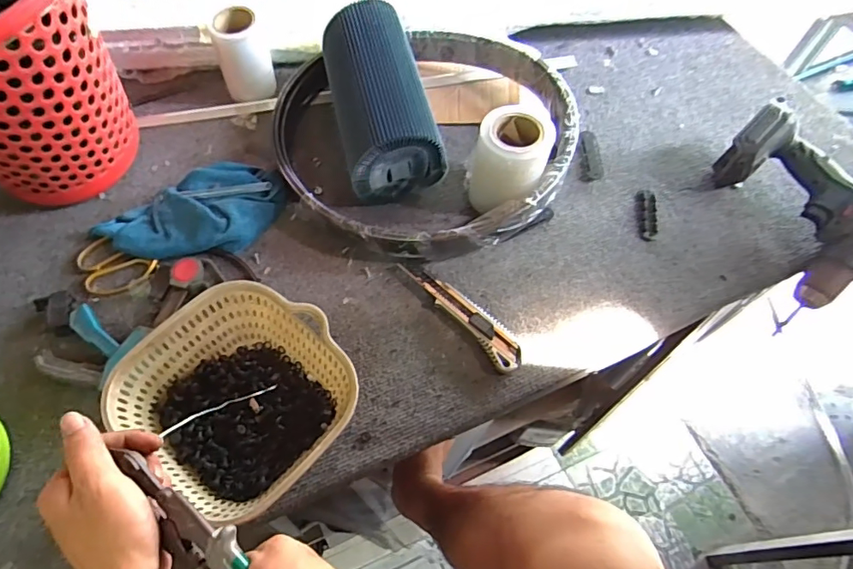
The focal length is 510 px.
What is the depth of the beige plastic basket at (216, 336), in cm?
49.6
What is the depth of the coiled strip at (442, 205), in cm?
65.1
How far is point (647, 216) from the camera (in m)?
0.622
